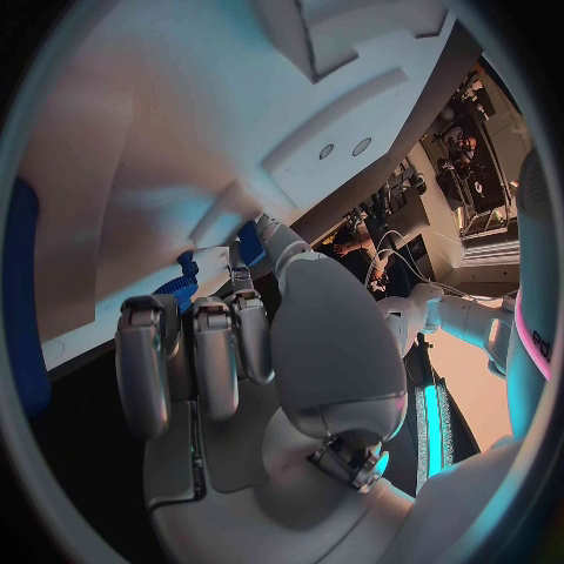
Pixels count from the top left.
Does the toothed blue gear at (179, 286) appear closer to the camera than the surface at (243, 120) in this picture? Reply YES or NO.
NO
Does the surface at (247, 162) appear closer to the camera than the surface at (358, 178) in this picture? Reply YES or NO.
YES
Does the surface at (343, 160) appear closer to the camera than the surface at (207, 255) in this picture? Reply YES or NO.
YES
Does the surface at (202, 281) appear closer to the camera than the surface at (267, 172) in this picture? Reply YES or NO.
NO
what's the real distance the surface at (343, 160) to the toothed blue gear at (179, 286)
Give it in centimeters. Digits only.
18.6
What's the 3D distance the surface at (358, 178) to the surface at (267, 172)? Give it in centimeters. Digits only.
22.5
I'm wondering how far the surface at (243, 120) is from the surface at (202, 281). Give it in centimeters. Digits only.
18.9
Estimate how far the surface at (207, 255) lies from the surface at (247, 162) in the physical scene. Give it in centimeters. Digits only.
9.6
